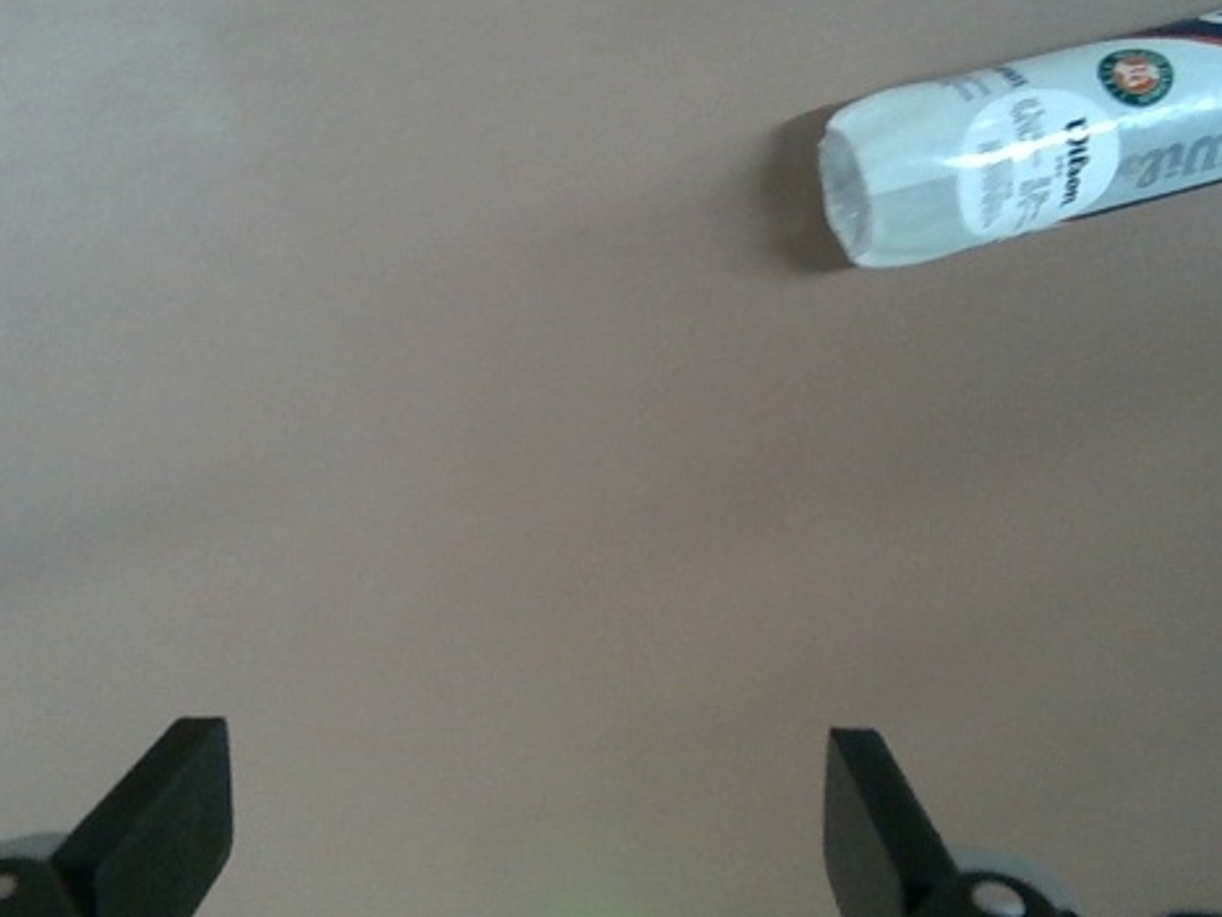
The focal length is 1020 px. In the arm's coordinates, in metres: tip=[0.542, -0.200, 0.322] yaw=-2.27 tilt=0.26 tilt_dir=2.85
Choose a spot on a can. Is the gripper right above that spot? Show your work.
Can: pixel (1030, 144)
Where the gripper would land: (494, 312)
Error right in the image ≈ 0.217 m
Error up in the image ≈ 0.076 m
Image right, in the arm's axes = (cos(yaw), sin(yaw)) = (cos(-2.27), sin(-2.27)) = (-0.644, -0.765)
Image up, in the arm's axes = (-sin(yaw), cos(yaw)) = (0.765, -0.644)
Move = error right * image right + error up * image up = 0.217 * (-0.644, -0.765) + 0.076 * (0.765, -0.644) = (-0.082, -0.215) m
New position = tip + move = (0.542, -0.200) + (-0.082, -0.215) = (0.460, -0.415) m
Distance to move = sqrt((-0.082)^2 + (-0.215)^2) = 0.230 m
Lined up (within 0.02 m)? 0.230 >= 0.02, so no
